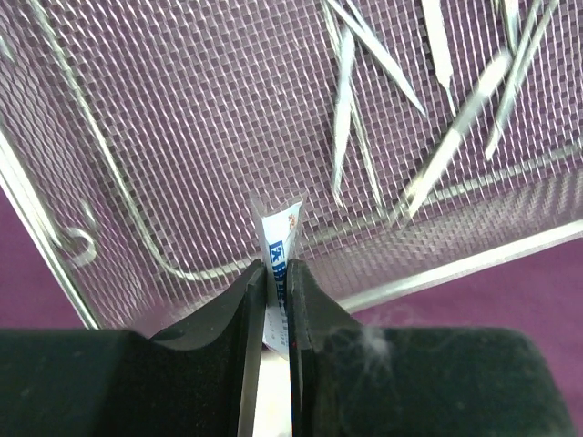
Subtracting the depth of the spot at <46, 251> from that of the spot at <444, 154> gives 7.3 cm.
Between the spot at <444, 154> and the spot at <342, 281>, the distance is 10.5 cm.
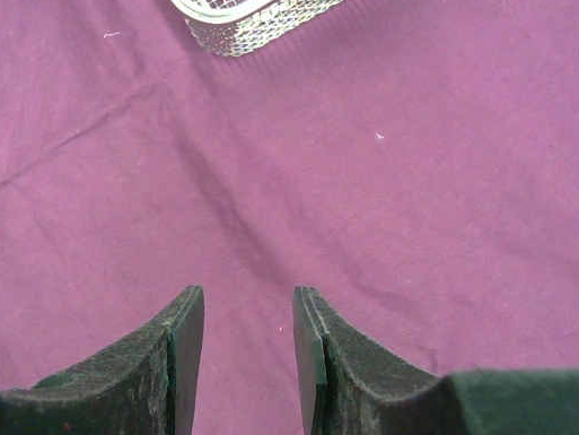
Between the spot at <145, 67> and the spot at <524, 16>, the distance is 23.3 cm.
